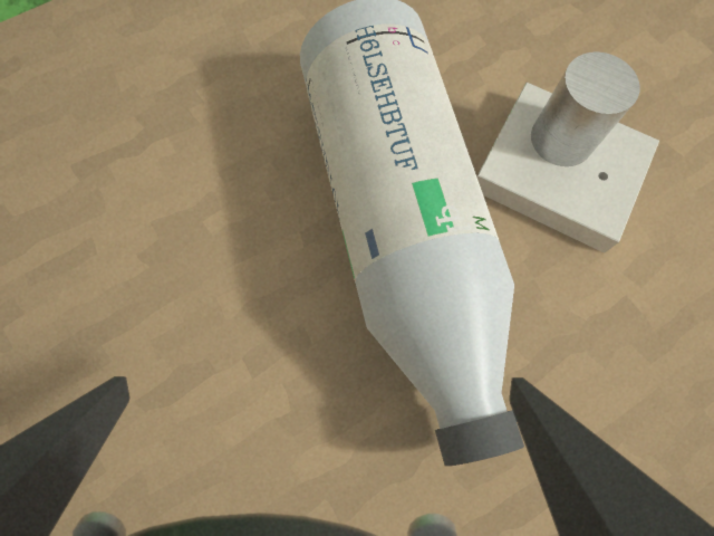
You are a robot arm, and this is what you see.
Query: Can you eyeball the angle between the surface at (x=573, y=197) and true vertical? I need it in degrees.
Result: 90
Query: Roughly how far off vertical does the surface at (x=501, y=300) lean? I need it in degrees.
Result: 42
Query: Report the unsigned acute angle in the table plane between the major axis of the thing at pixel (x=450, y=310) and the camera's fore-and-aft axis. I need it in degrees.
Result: 17
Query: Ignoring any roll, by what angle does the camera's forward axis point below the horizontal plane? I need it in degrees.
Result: 71
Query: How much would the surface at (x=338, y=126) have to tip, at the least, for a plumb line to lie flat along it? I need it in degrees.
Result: 39
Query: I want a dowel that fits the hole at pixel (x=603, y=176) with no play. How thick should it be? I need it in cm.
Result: 0.5
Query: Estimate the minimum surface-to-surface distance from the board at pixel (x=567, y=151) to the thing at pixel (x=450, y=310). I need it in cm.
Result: 1.3
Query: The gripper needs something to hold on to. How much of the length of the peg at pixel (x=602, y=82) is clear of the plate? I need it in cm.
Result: 4.2
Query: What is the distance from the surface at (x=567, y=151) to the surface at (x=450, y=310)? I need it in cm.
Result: 11.0
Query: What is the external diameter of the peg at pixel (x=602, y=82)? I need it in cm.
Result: 3.1
